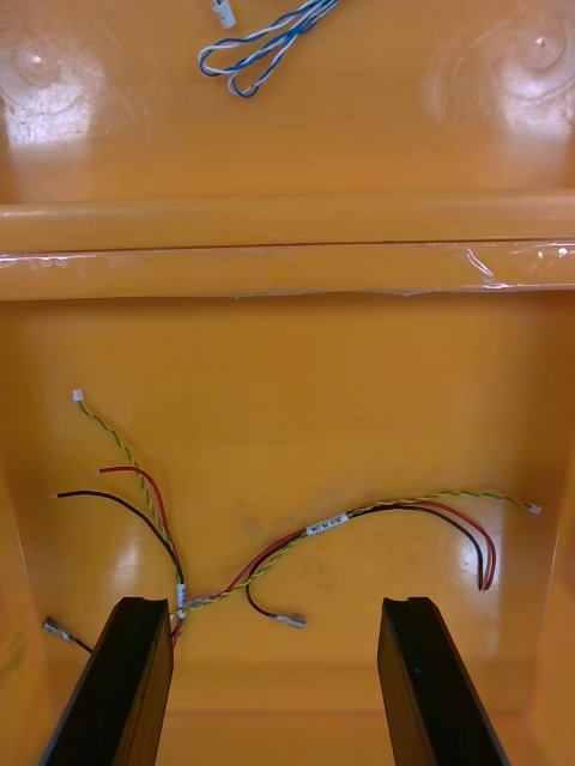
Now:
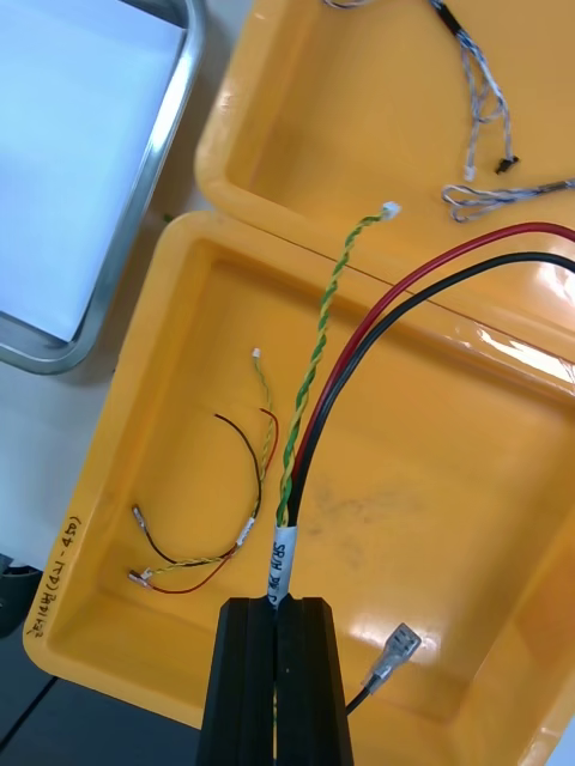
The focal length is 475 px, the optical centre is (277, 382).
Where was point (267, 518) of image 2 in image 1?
[200, 576]
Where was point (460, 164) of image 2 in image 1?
[208, 7]
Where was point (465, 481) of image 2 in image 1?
[421, 439]
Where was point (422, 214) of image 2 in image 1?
[190, 111]
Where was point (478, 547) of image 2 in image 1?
[475, 510]
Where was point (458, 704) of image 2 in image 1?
[529, 688]
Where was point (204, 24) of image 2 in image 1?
out of view
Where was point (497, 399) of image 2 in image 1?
[416, 317]
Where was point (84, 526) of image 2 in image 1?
out of view
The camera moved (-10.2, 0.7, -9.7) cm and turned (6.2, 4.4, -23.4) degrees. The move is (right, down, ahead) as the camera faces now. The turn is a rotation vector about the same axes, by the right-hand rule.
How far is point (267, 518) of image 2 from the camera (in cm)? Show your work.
Same point in image 1: (200, 576)
Lens distortion: small
Corrected for the turn = (200, 576) rotated by (-6.2, -4.4, 23.4) degrees = (71, 584)
Shift in x = 71 - 267 = -196 px
Pixels from centre = 71 - 277 = -206 px
Depth = (focal length · move right - pixels from centre · move ahead) / shift = (475 · (-10.2) - (-206) · (-9.7)) / (-196) = (-4845 - 1998.2) / (-196) = -6843.2 / (-196) = 34.9 cm
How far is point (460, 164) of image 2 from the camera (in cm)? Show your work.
Same point in image 1: (208, 7)
Lens distortion: too large to triangulate
Depth by eye ≈ 30.0 cm
